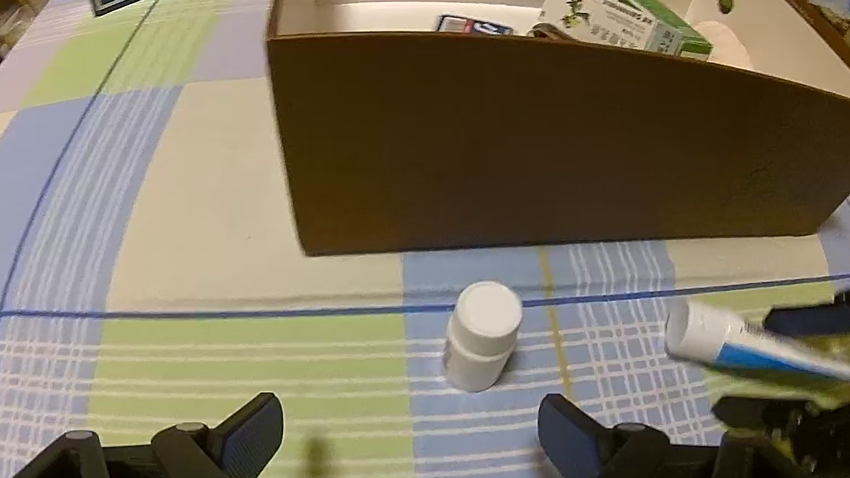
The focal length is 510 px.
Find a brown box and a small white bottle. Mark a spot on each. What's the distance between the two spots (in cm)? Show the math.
Brown box: at (561, 152), depth ≈ 19.4 cm
Small white bottle: at (483, 343), depth ≈ 18.2 cm
Gap across the image ≈ 8.1 cm
Depth gap = 19.4 - 18.2 = 1.2 cm
Total distance = √(gap across the image² + depth gap²) = √(8.1² + 1.2²) = 8.2 cm
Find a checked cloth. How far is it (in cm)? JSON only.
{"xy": [165, 227], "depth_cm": 24.5}
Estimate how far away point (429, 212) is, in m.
0.221
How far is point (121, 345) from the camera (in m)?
0.209
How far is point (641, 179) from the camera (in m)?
0.214
